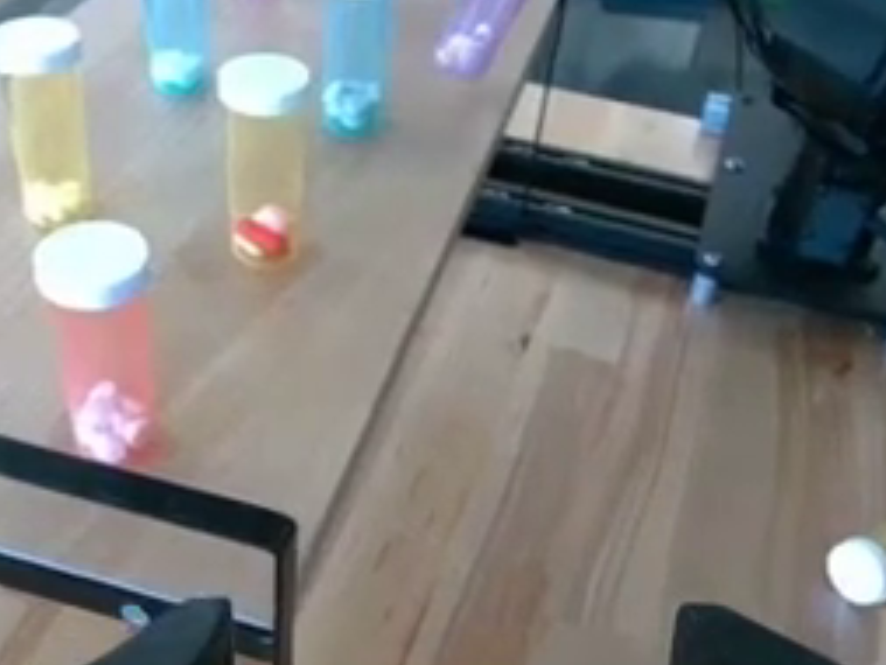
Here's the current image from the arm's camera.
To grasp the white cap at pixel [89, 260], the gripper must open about 2.6 centimetres.
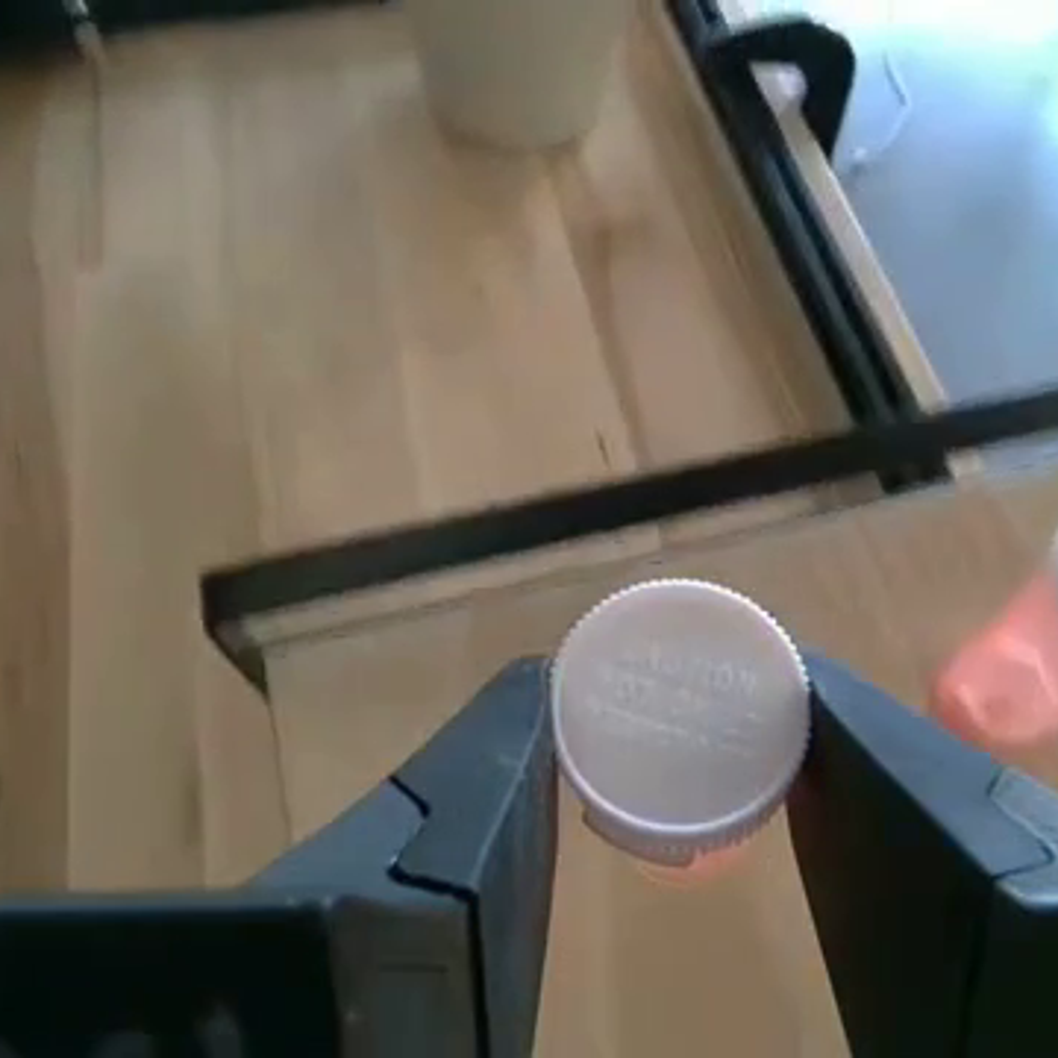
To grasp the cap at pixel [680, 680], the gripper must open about 2.6 centimetres.
